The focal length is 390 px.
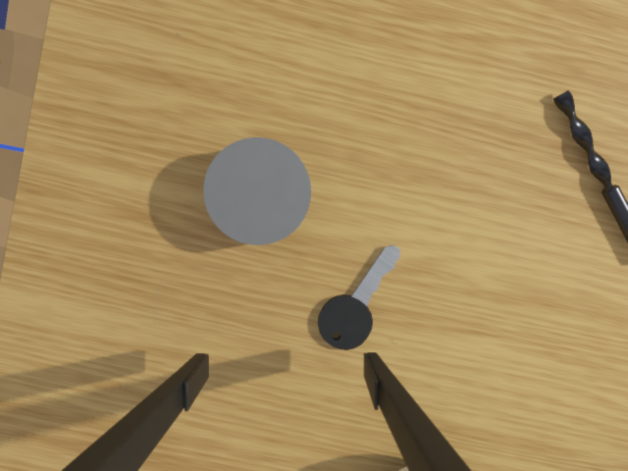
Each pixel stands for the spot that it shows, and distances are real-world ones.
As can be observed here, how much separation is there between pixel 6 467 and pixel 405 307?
204 millimetres

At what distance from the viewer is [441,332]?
0.189 metres

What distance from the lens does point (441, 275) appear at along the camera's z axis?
18.8cm

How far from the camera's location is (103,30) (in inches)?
6.86

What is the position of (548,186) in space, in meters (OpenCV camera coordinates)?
(0.111, -0.023, 0.187)

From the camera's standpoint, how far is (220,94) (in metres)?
0.178

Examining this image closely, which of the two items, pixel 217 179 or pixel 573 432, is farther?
pixel 573 432

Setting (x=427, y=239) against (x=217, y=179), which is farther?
(x=427, y=239)

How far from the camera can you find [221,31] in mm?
176

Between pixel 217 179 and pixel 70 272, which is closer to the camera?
pixel 217 179

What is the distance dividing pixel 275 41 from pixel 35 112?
4.40 inches

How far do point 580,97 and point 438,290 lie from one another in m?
0.112

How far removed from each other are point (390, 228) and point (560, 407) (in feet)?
0.408

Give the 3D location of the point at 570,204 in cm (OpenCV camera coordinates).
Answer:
(12.3, -1.5, 18.8)

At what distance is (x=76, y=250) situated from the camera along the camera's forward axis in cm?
18.0

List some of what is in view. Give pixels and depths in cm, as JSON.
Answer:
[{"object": "key", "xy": [354, 306], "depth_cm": 18.3}, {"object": "cap", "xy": [257, 190], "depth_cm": 16.1}]

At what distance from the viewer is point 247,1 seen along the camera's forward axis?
176mm

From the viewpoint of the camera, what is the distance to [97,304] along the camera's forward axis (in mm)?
182
